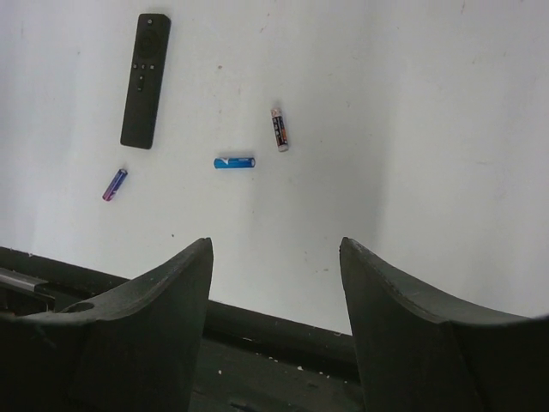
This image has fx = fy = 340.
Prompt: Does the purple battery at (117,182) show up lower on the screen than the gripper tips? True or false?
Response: false

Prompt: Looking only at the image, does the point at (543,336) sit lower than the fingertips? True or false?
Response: true

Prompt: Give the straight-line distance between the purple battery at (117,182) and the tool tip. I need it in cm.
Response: 31.5 cm

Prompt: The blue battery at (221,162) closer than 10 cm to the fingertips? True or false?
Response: false

